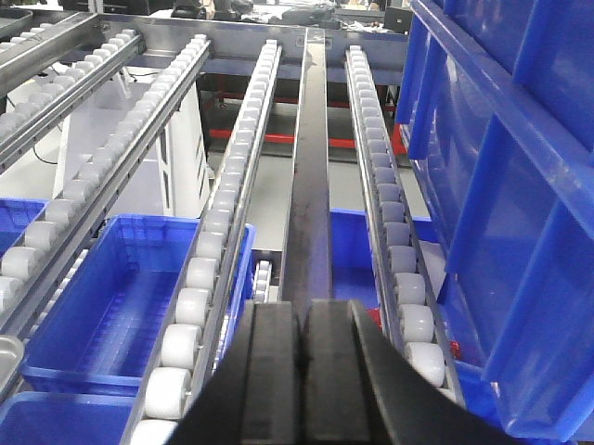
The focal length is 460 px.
point (62,402) camera distance	68cm
farther from lens, point (251,59) or point (415,279)	point (251,59)
range to point (539,127)	24cm
viewer distance to the tall blue crate wall seen at (501,185)	30cm
point (322,158) camera depth	52cm
sensor-to-point (21,265) distance	40cm
